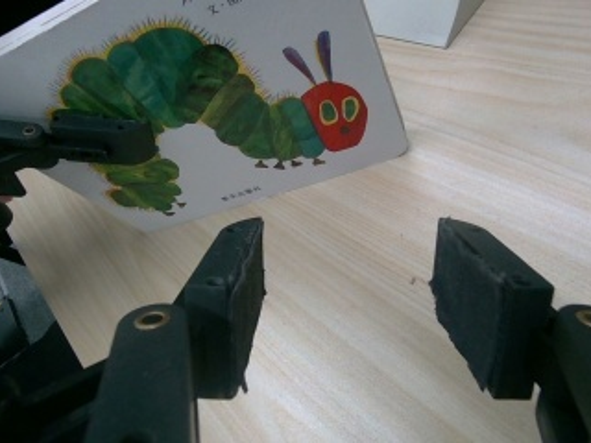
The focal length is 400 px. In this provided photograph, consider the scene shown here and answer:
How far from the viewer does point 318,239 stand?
0.210m

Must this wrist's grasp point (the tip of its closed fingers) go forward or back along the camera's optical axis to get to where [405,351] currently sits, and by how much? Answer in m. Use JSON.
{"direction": "forward", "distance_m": 0.053}

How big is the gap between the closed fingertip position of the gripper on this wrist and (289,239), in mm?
108

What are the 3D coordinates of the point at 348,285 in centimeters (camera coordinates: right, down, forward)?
(2.5, 3.0, 19.1)

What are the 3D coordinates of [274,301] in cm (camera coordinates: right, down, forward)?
(-1.0, 4.1, 20.4)

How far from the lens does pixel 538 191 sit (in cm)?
17.1

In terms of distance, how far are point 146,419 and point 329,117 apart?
164mm

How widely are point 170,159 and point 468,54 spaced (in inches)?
6.88

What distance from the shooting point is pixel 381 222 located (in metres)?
0.198

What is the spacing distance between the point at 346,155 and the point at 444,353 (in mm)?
108

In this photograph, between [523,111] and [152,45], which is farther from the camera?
[523,111]

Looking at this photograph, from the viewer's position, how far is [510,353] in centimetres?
6.9

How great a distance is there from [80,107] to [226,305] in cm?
15.2

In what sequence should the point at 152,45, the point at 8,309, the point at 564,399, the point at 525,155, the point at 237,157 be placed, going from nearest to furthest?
the point at 564,399
the point at 152,45
the point at 525,155
the point at 237,157
the point at 8,309

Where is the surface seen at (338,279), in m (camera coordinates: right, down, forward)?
(0.021, 0.028, 0.194)

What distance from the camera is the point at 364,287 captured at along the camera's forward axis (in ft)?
0.612

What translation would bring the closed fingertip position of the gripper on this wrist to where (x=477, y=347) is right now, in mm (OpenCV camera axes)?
(21, 18, -37)

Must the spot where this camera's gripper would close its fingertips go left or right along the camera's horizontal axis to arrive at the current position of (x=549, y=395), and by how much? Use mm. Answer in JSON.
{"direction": "right", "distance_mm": 28}

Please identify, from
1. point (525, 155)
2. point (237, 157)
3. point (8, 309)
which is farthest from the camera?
point (8, 309)

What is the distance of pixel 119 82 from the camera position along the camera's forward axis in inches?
6.77

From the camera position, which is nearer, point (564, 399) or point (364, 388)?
point (564, 399)

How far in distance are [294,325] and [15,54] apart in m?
0.162

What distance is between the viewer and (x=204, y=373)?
2.94 inches

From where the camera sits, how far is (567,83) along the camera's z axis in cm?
18.7

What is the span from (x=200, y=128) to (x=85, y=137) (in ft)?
0.162

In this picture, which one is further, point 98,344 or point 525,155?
point 98,344

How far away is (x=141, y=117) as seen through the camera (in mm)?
187
